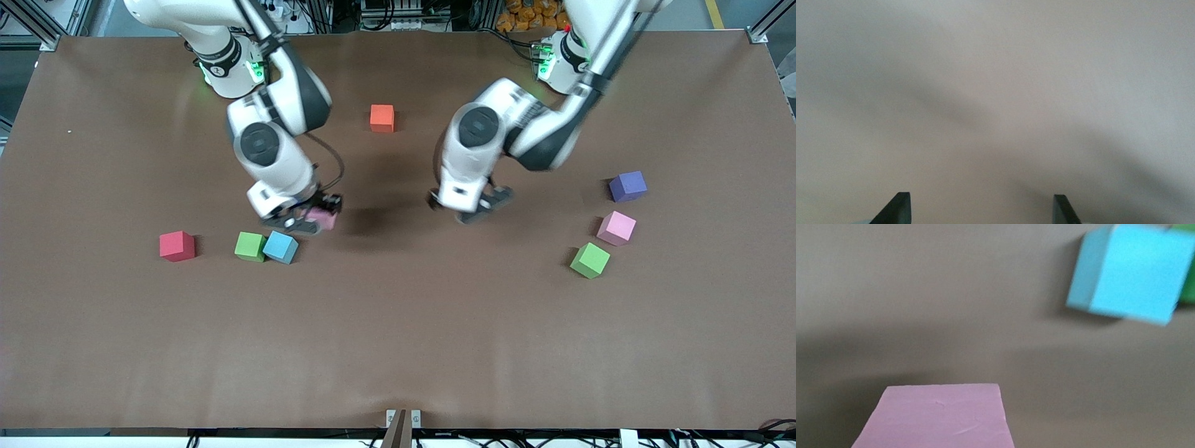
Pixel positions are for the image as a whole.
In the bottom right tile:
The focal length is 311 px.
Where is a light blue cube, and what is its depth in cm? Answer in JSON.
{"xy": [1132, 271], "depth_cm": 21.3}
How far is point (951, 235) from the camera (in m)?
0.268
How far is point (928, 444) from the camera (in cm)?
11.3
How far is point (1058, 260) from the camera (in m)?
0.268
